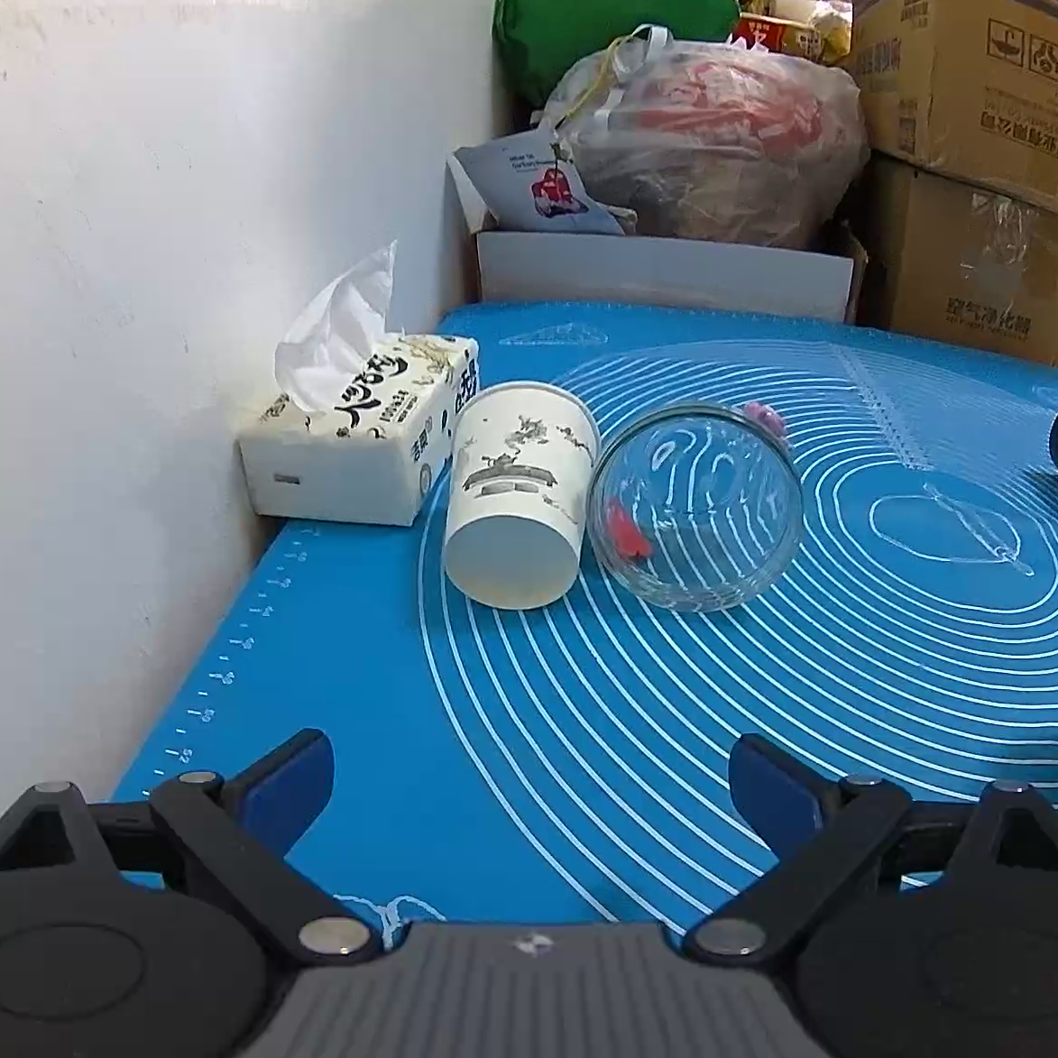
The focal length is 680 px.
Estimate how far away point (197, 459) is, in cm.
27.2
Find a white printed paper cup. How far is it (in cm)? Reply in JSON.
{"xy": [516, 497], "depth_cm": 24.2}
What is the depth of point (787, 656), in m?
0.247
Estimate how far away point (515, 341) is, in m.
0.515
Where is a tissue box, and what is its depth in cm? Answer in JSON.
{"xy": [355, 431], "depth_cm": 28.9}
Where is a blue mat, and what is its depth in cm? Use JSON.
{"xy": [850, 694], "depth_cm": 23.0}
